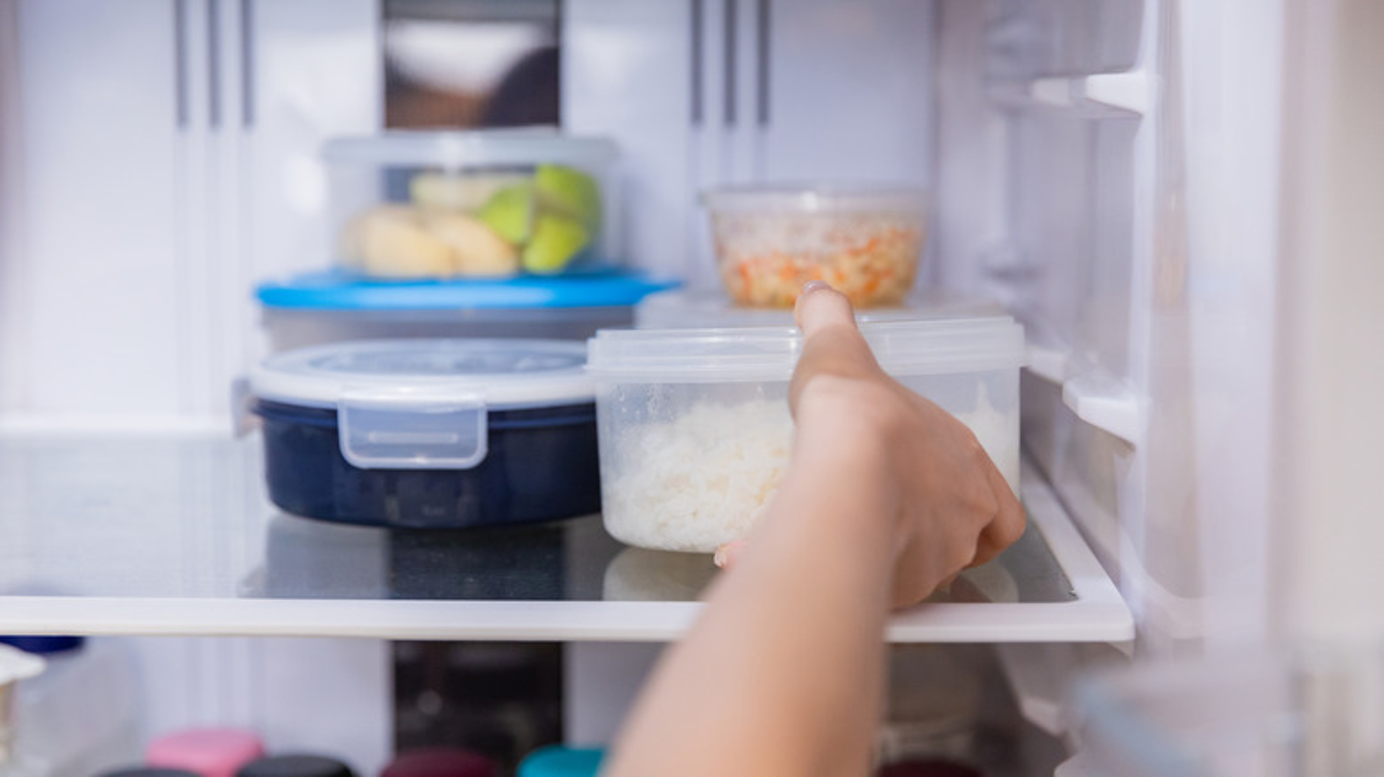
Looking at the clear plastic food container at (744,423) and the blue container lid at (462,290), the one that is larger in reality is the blue container lid.
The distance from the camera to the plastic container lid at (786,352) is 834 mm.
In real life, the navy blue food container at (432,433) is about 134 mm long.
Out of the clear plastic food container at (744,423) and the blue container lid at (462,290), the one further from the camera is the blue container lid.
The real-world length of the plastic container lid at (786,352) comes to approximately 164 mm.
